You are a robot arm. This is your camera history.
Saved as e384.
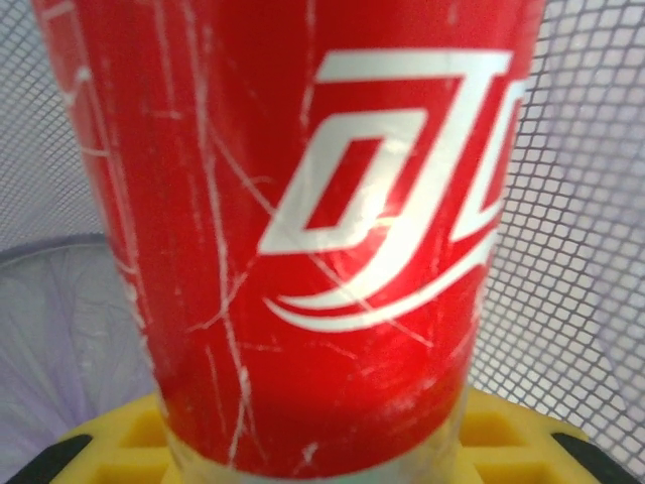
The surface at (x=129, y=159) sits 0.046 metres from the camera.
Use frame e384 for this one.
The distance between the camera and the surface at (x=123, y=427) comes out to 0.066 metres.
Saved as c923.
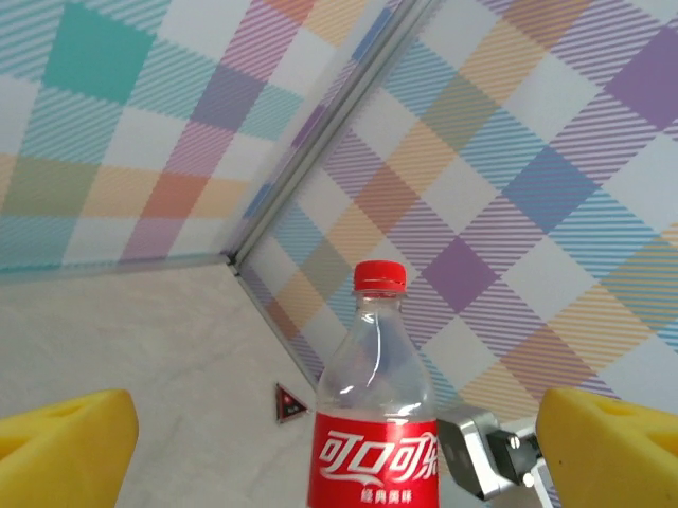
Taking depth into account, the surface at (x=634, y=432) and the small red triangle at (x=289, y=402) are 0.617 metres apart.
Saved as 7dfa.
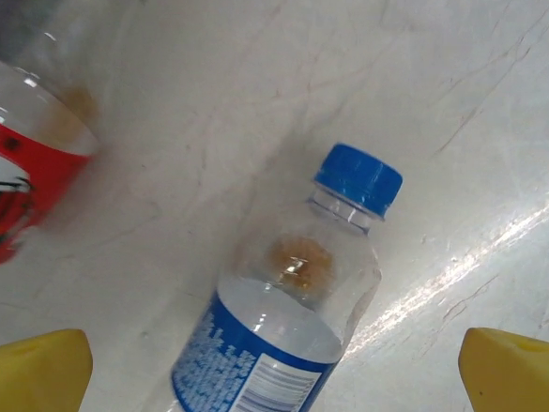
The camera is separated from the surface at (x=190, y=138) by 0.178 metres.
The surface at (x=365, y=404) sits 0.179 metres from the camera.
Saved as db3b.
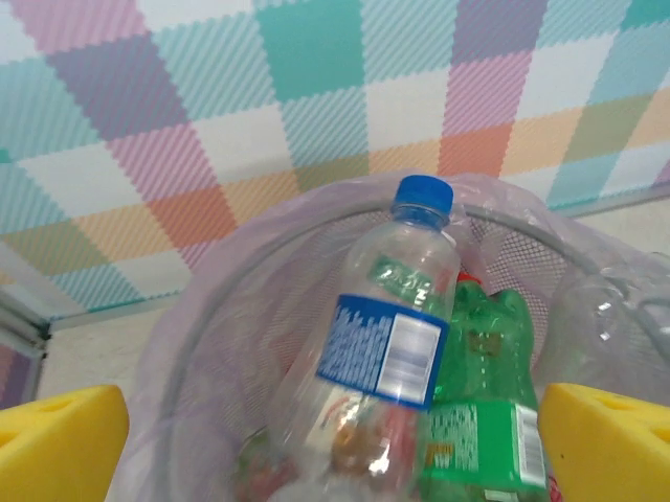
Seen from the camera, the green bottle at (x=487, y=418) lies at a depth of 0.187 metres.
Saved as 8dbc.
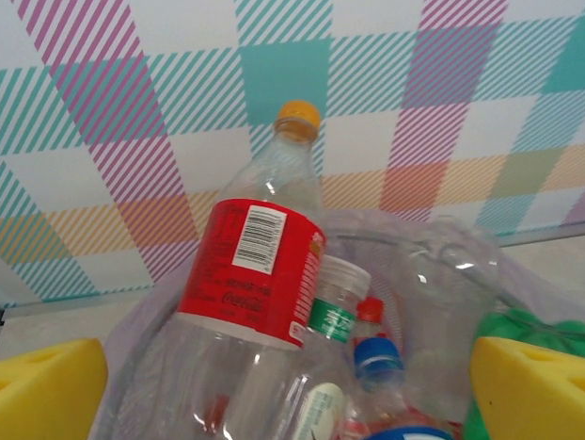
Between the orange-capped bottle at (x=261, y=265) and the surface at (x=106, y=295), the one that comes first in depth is the orange-capped bottle at (x=261, y=265).
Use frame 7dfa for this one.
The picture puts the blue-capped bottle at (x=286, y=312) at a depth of 0.130 metres.
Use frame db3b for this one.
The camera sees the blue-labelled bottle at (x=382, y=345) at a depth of 0.177 metres.
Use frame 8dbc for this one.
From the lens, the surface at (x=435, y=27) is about 0.362 metres away.
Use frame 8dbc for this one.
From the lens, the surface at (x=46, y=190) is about 0.418 metres away.
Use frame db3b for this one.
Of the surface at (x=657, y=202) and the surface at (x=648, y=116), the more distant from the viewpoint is the surface at (x=657, y=202).
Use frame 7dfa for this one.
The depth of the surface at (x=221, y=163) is 0.178 metres.
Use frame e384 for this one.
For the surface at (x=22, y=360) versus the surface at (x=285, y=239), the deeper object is the surface at (x=22, y=360).
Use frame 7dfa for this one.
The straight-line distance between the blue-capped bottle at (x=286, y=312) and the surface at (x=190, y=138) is 0.097 metres.
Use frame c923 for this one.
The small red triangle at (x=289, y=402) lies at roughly 0.641 metres from the camera.
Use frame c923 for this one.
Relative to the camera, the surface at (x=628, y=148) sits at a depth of 0.515 metres.
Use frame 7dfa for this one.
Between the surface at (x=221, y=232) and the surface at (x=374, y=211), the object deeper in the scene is the surface at (x=221, y=232).
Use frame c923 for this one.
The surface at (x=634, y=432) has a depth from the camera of 0.069 metres.
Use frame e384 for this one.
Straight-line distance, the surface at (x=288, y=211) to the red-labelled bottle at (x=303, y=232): 0.003 metres.
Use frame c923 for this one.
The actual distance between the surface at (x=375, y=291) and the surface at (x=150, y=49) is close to 0.396 metres.
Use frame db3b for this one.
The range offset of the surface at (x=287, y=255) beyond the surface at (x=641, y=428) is 0.213 metres.
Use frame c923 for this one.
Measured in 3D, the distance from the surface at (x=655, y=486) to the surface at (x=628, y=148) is 0.581 metres.
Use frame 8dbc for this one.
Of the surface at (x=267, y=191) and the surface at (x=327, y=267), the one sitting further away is the surface at (x=327, y=267).
